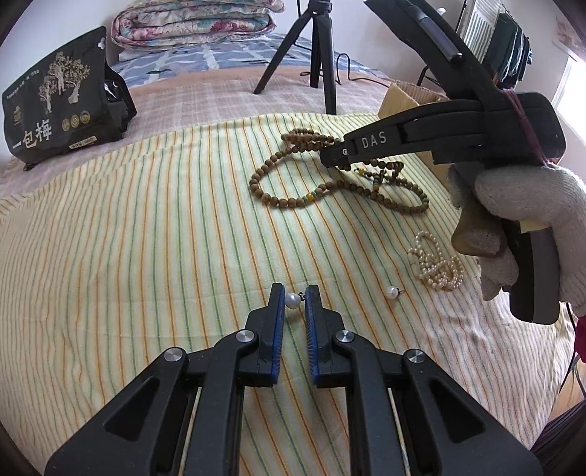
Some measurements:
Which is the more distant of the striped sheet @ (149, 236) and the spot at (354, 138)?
The striped sheet @ (149, 236), I'd say.
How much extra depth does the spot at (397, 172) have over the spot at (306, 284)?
About 2.3 inches.
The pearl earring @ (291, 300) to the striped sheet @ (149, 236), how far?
4.2 inches or so.
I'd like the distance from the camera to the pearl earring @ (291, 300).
The depth is 4.8 inches.
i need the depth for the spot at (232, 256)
Its depth is about 5.6 inches.
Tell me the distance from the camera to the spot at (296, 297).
Somewhere near 4.8 inches.
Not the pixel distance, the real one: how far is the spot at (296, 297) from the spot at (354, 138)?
About 3.7 inches apart.
